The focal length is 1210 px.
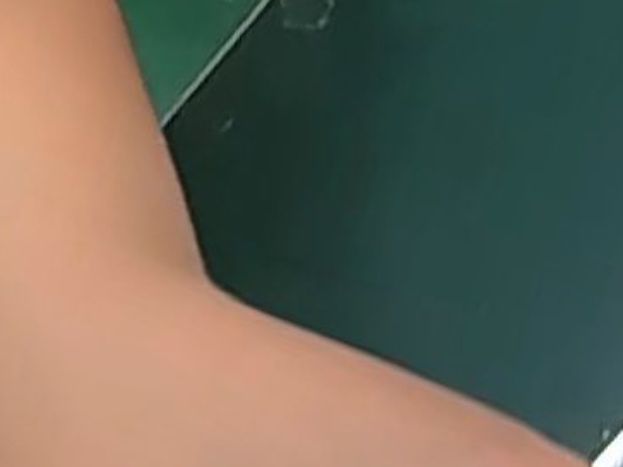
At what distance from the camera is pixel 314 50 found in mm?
340

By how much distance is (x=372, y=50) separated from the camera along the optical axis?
13.32 inches

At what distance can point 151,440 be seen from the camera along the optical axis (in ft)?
0.472

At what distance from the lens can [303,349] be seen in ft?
0.490

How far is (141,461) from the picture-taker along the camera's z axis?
0.144 m
